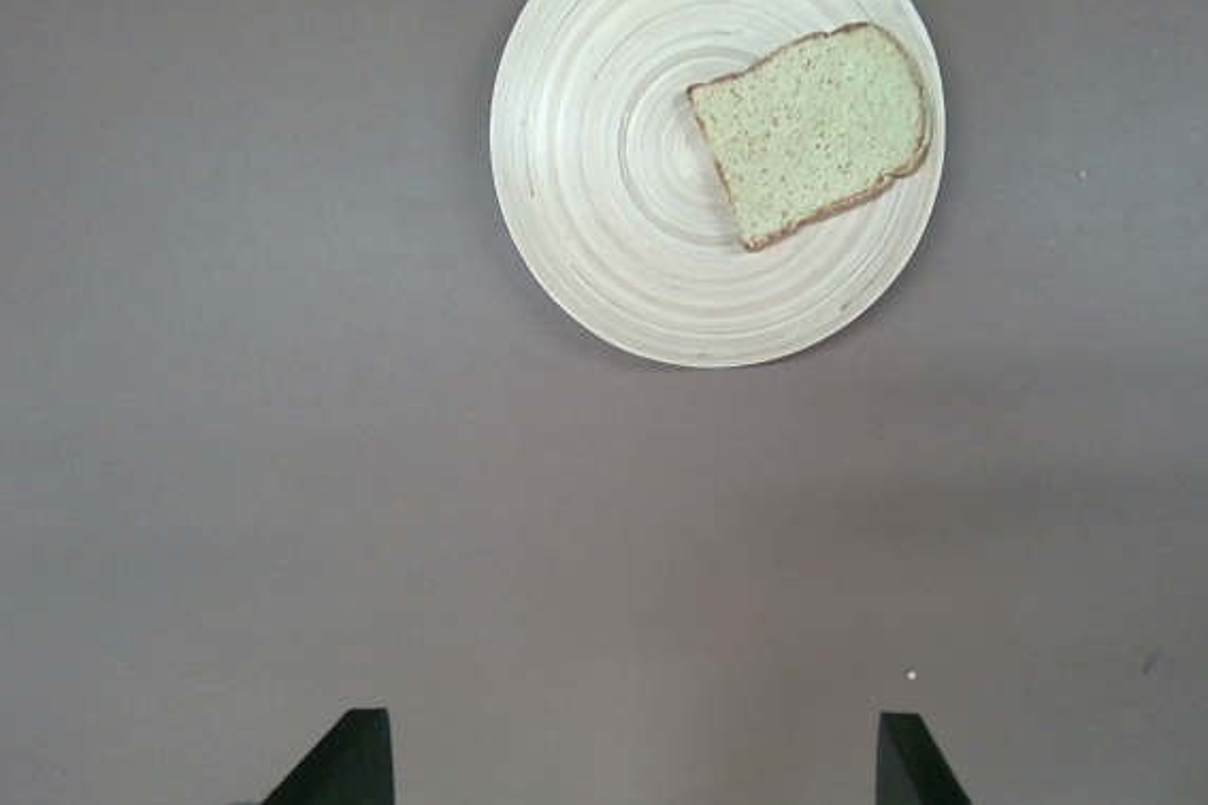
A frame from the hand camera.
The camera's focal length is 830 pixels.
(1) Swinging the camera left or right: which one points it more at the crust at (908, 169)? Return JSON.
Solution: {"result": "right"}
(2) If you had to point to where the crust is, would you point left or right of centre? Return JSON.
Solution: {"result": "right"}
